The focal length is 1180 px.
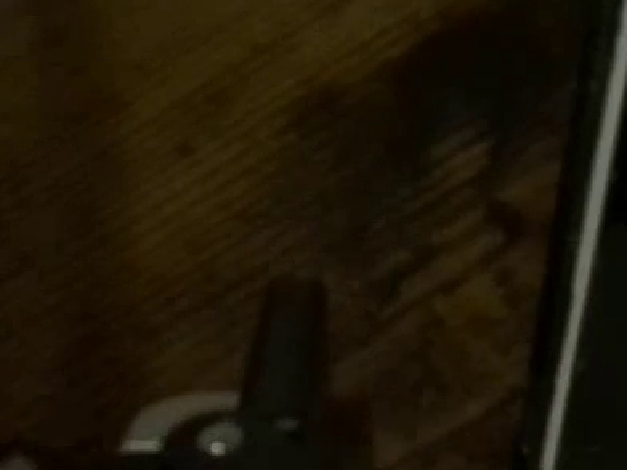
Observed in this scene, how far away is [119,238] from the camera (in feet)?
0.650

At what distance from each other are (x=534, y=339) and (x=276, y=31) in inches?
2.56

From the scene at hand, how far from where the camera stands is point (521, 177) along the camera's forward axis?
190 mm

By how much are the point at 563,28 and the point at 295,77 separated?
0.141 ft

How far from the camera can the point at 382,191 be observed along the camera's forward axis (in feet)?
0.631

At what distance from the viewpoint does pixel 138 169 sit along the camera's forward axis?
19.4 cm

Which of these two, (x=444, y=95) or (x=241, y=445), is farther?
(x=444, y=95)

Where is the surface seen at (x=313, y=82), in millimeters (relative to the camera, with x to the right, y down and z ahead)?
(0, -24, 187)

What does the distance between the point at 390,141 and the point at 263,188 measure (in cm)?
2.2

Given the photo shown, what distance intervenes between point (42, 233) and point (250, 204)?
0.035 metres

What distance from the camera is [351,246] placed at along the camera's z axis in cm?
19.6

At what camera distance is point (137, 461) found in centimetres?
12.1

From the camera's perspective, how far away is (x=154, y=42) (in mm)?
187

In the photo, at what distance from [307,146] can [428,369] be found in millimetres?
44

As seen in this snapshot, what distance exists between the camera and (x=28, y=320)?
0.204 meters

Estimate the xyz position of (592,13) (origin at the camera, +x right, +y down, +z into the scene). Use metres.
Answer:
(0.043, -0.034, 0.176)

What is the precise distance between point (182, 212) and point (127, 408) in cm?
3.7

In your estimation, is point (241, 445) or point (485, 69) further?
point (485, 69)

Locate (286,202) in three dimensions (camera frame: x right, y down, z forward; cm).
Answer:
(-0.4, -0.5, 19.4)

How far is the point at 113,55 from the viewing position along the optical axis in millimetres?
189
